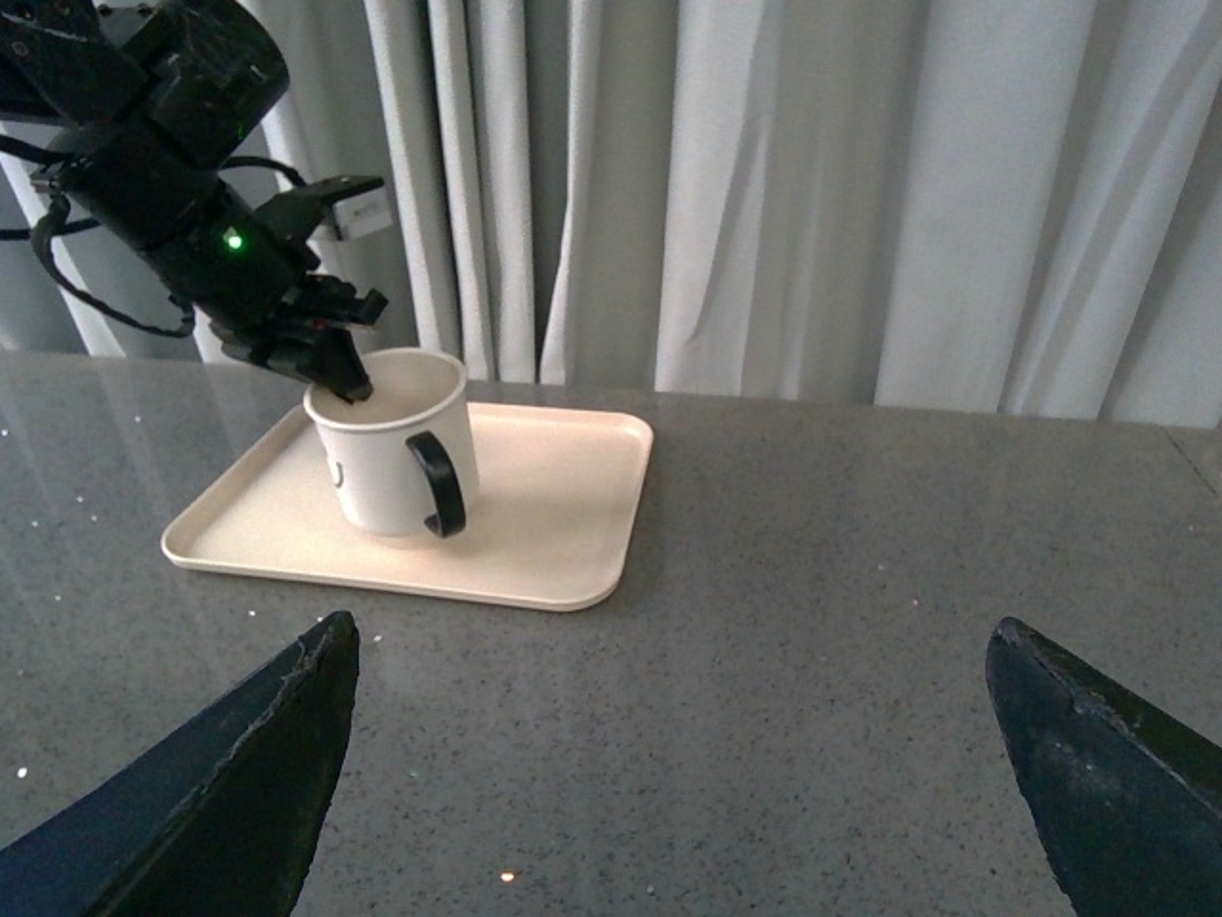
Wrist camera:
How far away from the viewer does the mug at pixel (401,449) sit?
426 millimetres
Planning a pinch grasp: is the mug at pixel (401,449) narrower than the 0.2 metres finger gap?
yep
